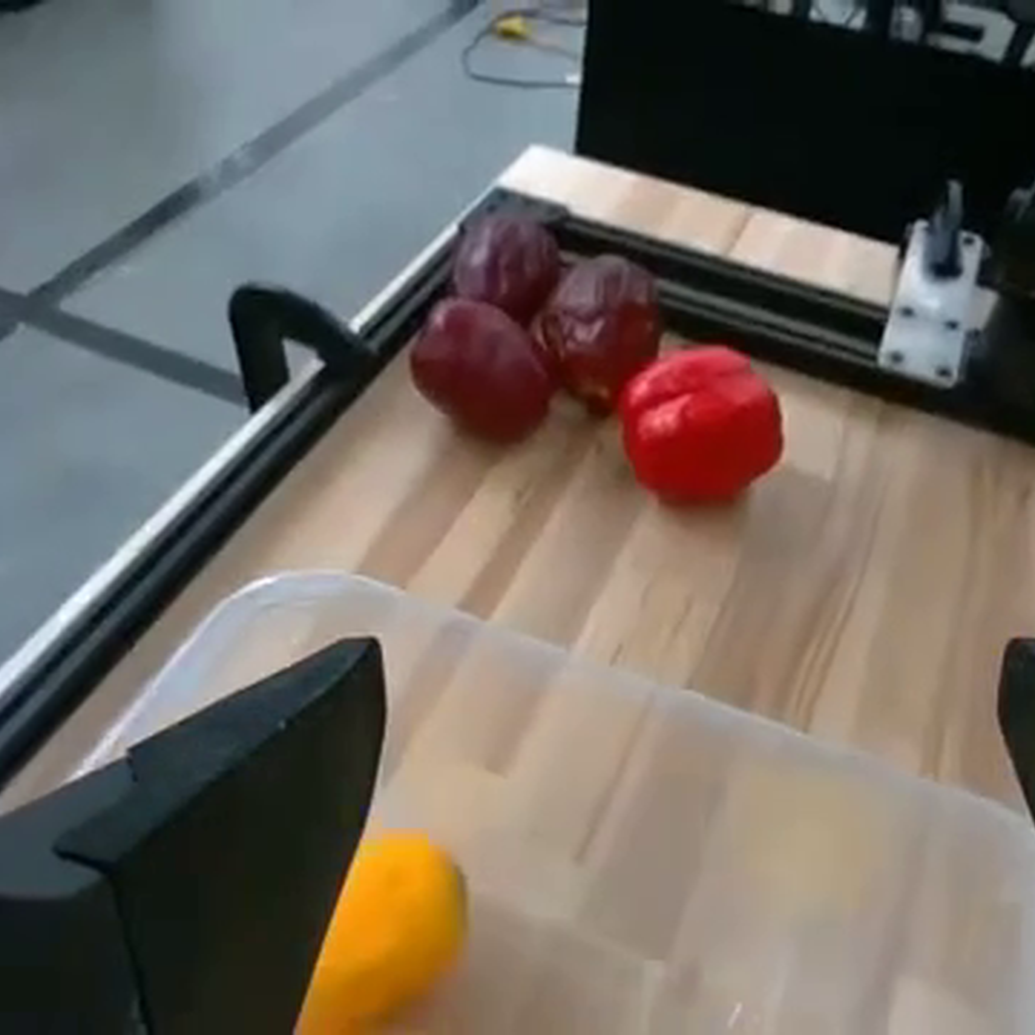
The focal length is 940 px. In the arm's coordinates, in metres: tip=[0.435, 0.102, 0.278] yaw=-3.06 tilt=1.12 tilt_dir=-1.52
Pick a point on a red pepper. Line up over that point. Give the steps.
Red pepper: pixel (697, 426)
Going straight down, the gripper lands: below the image
Offset right in the image ≈ 0.044 m
Offset up in the image ≈ 0.309 m
Image right, in the arm's axes = (cos(yaw), sin(yaw)) = (cos(-3.06), sin(-3.06)) = (-0.997, -0.082)
Image up, in the arm's axes = (-sin(yaw), cos(yaw)) = (0.082, -0.997)
Move = offset right × image right + offset up × image up = 0.044 × (-0.997, -0.082) + 0.309 × (0.082, -0.997) = (-0.019, -0.312) m
Target = tip + move = (0.435, 0.102) + (-0.019, -0.312) = (0.416, -0.210) m
Length of the move = √((-0.019)² + (-0.312)²) = 0.313 m
Lined up before moving (within 0.02 m)? 0.313 ≥ 0.02, so no
